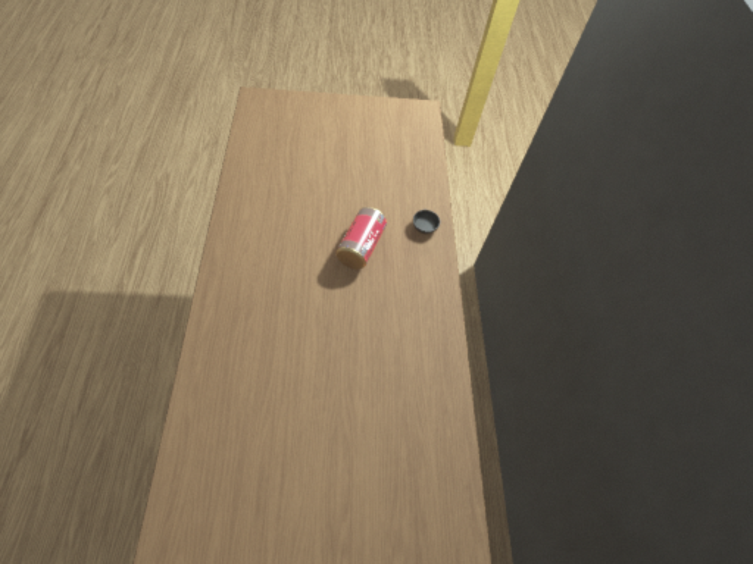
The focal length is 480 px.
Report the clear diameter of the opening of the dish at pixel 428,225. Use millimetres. 57
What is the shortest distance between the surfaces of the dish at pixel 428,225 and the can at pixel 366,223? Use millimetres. 62
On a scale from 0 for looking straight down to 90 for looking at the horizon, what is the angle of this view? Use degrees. 32
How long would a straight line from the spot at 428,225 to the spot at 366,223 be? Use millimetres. 162
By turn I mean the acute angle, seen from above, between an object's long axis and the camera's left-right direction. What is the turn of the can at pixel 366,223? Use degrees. 68
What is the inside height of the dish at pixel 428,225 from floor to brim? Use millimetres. 18
